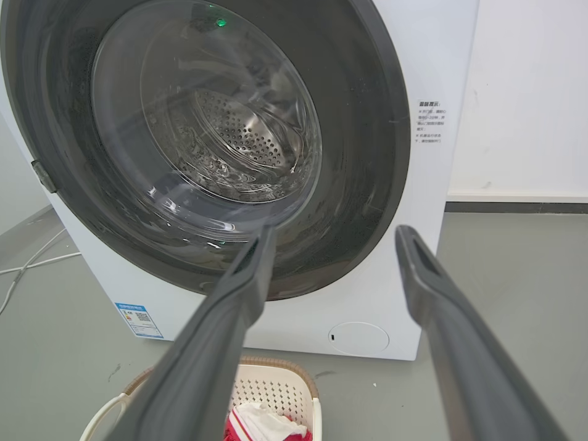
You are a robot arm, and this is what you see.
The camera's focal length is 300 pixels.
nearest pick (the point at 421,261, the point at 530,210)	The point at 421,261
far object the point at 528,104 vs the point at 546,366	The point at 528,104
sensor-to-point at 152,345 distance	75.9 cm
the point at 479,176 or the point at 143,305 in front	The point at 143,305
